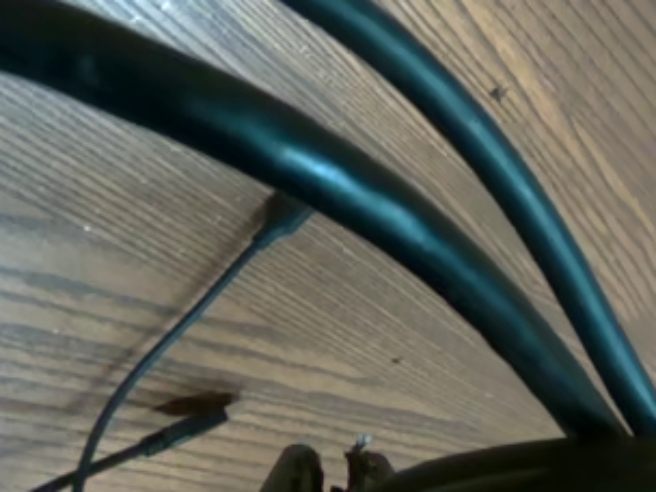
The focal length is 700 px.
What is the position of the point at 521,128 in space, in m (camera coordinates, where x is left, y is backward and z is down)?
(-0.092, -0.329, -0.056)

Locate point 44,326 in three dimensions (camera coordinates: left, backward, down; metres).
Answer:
(0.101, -0.253, 0.029)

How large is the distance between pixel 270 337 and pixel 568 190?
17.7 centimetres

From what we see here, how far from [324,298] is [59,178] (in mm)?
127

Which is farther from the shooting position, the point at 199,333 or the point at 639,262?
the point at 639,262

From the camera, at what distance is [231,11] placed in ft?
0.78

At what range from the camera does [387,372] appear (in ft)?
1.16

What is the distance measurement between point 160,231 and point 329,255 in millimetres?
77

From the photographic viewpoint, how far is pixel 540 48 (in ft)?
1.03

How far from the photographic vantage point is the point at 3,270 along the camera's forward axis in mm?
237

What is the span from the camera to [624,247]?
0.41m

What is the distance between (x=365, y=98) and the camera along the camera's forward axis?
0.28 m

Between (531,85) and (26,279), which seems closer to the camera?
(26,279)

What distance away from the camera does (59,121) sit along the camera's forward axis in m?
0.23

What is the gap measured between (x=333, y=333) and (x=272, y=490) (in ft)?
0.81

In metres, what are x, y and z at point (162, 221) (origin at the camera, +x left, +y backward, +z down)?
(0.060, -0.258, -0.009)

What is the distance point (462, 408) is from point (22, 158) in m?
0.28

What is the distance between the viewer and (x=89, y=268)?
0.827 ft

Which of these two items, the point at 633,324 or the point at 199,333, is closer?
the point at 199,333

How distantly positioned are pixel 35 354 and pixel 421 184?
0.563ft

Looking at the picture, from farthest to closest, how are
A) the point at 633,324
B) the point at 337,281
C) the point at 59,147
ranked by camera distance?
1. the point at 633,324
2. the point at 337,281
3. the point at 59,147

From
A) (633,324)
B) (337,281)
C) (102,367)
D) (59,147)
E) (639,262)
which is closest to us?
(59,147)

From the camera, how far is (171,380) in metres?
0.29
